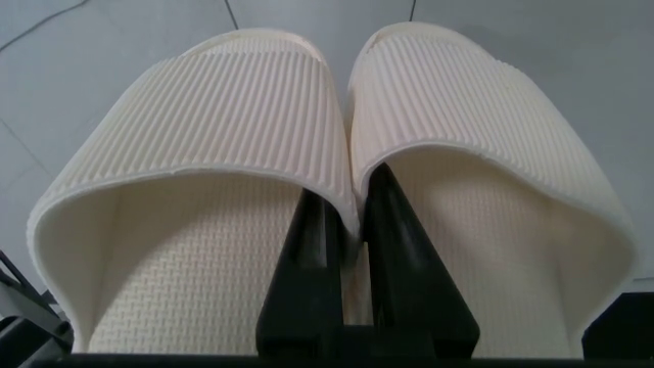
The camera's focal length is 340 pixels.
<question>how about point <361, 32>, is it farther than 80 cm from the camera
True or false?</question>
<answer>False</answer>
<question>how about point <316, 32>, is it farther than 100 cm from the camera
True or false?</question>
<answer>False</answer>
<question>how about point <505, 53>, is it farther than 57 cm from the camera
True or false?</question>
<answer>False</answer>
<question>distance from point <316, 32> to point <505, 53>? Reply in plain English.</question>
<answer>Around 24.9 cm.</answer>
